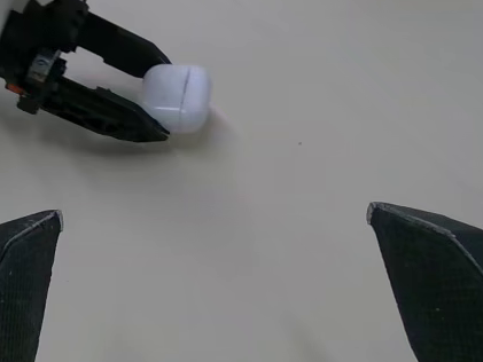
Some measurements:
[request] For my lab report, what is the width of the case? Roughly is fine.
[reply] The estimated width of the case is 4 cm.
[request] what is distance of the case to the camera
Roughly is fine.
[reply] From the look of it, the case is 27 cm from the camera.
